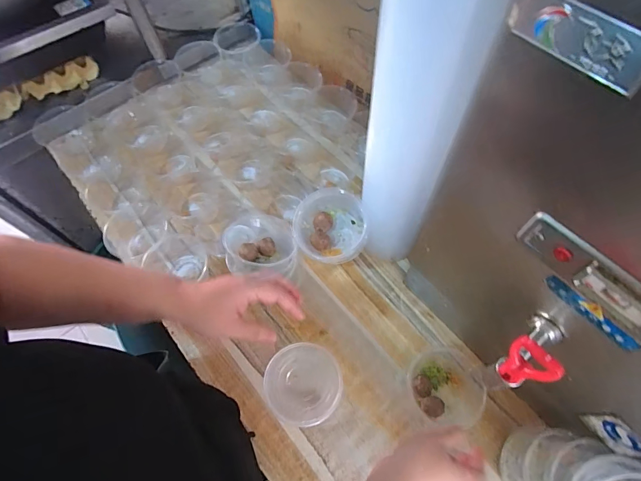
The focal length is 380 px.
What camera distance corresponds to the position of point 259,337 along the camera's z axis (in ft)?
1.37

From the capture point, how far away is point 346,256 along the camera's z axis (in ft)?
1.96

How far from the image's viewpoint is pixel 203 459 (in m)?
0.43

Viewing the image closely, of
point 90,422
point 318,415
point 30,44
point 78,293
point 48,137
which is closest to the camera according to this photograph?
point 78,293

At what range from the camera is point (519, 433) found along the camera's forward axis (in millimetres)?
521

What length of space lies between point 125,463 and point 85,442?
0.05m

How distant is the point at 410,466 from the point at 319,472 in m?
0.19

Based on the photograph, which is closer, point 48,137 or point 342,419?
point 342,419

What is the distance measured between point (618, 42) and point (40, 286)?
479mm

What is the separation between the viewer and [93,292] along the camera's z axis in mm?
382

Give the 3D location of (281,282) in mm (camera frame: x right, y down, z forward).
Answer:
(-46, 49, 439)

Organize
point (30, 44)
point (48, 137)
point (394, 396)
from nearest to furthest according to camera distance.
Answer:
point (394, 396) < point (30, 44) < point (48, 137)

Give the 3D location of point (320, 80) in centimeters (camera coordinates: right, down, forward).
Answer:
(-0.1, -34.0, 79.8)

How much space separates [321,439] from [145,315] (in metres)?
0.32

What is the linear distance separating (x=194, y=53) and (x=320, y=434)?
840 millimetres

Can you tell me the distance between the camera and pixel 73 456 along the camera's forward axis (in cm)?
40.2

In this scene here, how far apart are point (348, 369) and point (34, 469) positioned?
0.40m

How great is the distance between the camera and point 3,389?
396 millimetres

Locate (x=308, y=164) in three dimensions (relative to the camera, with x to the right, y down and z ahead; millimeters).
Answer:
(-24, -157, 780)

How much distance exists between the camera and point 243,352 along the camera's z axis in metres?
0.61

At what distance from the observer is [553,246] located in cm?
31.6

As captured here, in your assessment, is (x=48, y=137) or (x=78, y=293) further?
(x=48, y=137)
